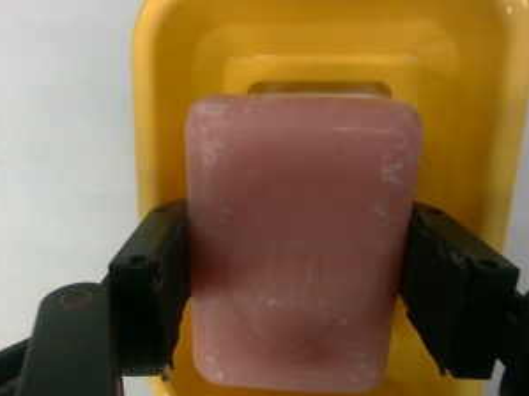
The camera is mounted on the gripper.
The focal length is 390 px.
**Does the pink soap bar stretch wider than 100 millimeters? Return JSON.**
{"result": false}

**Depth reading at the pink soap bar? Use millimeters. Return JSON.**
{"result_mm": 74}

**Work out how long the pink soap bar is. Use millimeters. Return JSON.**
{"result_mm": 65}

